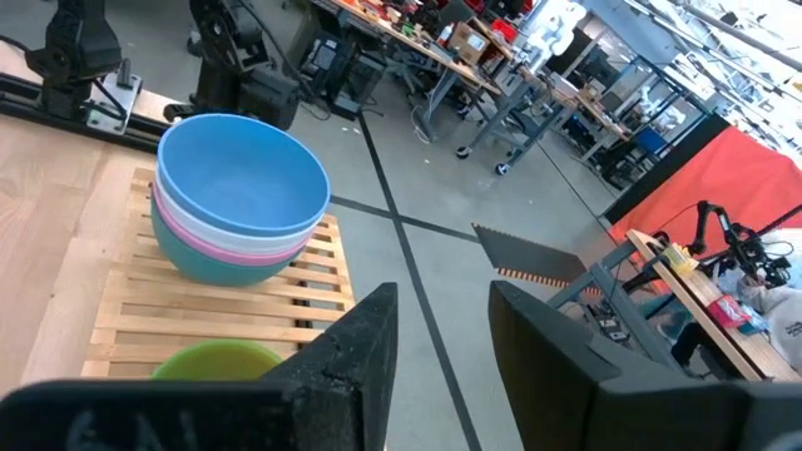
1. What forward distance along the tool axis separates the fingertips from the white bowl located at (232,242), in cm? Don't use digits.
Twenty-one centimetres.
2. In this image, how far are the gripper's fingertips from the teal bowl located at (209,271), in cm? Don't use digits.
Thirty centimetres.
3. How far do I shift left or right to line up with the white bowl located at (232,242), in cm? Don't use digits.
Left by fifteen centimetres.
